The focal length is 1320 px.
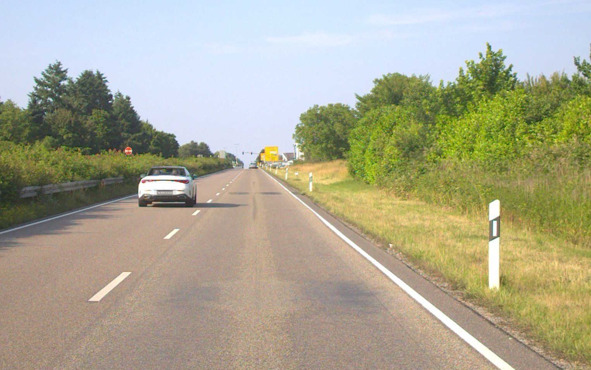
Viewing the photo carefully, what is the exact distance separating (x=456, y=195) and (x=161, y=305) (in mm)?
33192

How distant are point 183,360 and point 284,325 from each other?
7.60 feet

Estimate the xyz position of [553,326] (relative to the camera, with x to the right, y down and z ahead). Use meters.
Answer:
(2.39, 1.30, 12.35)

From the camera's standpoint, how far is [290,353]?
10.7m

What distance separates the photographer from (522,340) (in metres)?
11.9

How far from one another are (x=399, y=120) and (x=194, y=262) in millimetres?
53795

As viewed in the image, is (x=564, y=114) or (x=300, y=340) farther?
(x=564, y=114)

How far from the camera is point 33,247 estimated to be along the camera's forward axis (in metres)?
23.5

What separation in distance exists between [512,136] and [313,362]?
139ft

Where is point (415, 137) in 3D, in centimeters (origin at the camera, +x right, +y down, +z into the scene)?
(607, -239, 6699)

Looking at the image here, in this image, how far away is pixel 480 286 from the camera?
53.6 ft

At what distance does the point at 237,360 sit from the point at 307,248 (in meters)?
13.3

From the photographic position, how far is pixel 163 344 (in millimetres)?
11145

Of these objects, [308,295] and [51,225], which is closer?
[308,295]

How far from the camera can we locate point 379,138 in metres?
80.1

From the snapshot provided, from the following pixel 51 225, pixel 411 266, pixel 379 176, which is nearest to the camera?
pixel 411 266

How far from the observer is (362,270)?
19.0 m

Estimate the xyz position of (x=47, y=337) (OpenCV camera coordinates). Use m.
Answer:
(-2.18, 1.33, 11.56)

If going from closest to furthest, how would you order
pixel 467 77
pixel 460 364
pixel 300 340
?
pixel 460 364, pixel 300 340, pixel 467 77

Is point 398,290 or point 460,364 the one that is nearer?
point 460,364

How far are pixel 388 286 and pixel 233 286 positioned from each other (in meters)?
1.94

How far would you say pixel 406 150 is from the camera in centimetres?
6905

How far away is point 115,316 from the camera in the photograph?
43.2ft
